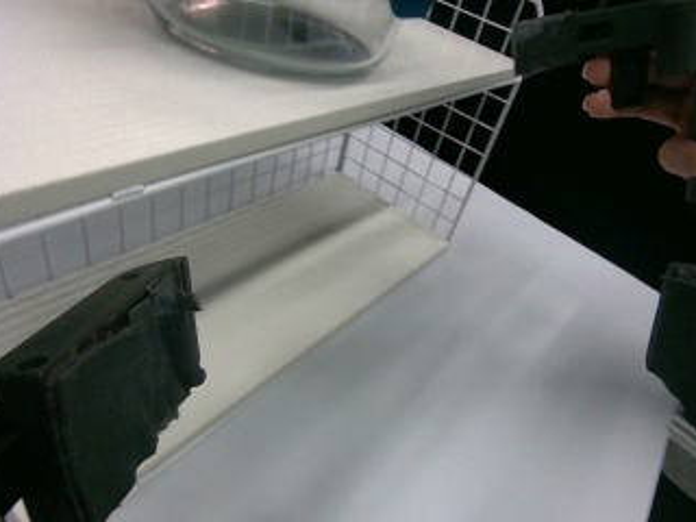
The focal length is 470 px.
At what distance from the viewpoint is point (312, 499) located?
27.7 centimetres

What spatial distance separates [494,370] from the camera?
383 millimetres

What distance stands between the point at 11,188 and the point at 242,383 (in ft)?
0.688

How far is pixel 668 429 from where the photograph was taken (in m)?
0.376

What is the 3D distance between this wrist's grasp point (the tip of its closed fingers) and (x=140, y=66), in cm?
15.7

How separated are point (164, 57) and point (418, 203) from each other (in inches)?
14.35

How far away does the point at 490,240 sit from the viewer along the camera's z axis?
0.531m

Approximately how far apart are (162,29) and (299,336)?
0.211 m

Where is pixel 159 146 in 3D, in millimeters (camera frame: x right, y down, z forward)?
(-60, -36, 154)

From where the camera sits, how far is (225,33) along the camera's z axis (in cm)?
21.0

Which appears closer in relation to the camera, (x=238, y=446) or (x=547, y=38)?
(x=547, y=38)

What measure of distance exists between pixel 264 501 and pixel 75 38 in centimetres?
24.9

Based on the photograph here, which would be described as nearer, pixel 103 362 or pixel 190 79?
pixel 103 362

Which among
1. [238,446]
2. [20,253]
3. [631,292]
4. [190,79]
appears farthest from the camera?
[631,292]

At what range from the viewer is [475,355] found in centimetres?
39.2

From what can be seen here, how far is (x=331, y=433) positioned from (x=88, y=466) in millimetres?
263

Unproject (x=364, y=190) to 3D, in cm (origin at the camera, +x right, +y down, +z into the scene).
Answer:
(1.9, -7.8, 52.1)

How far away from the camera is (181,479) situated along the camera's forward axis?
271mm

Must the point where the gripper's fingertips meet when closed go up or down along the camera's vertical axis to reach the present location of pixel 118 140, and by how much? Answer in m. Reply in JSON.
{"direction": "up", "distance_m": 0.045}

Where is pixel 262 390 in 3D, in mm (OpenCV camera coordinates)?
(-57, 86, 319)

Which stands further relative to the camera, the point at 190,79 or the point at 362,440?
the point at 362,440

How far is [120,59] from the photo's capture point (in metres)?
0.197

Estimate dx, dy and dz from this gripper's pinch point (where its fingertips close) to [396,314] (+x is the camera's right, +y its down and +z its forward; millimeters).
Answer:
(26, 39, 295)

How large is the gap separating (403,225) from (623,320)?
25.1 cm

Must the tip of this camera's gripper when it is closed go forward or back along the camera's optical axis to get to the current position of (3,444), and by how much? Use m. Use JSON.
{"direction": "back", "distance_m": 0.054}

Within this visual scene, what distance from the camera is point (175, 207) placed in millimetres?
433

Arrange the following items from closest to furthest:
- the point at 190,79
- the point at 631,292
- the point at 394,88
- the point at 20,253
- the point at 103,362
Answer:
the point at 103,362 < the point at 190,79 < the point at 394,88 < the point at 20,253 < the point at 631,292
